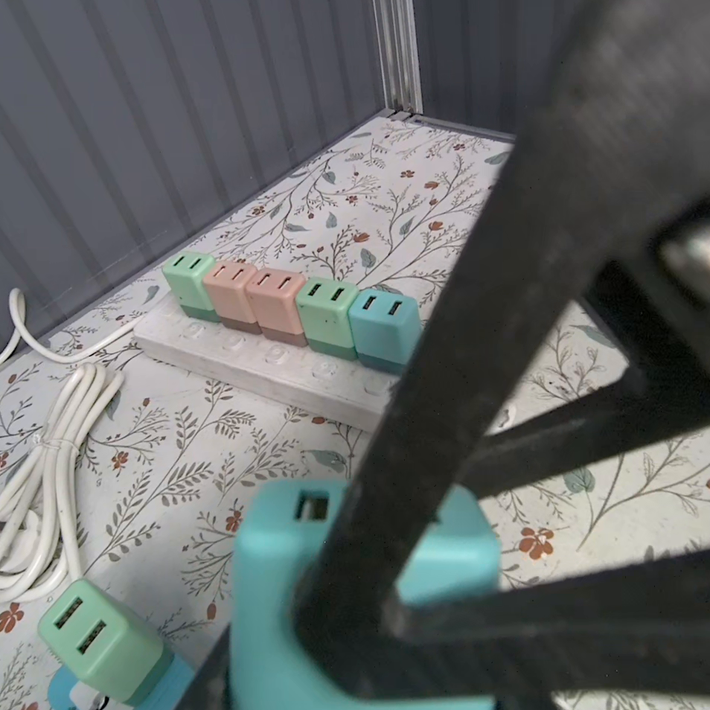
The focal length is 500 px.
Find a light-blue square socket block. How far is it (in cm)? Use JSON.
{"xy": [382, 313], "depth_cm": 30.8}
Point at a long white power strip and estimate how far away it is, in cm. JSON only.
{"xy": [327, 385], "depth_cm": 34.0}
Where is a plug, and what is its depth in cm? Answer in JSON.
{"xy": [109, 648], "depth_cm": 20.8}
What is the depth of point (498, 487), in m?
0.108
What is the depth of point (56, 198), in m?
0.490
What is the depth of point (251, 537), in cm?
7.1
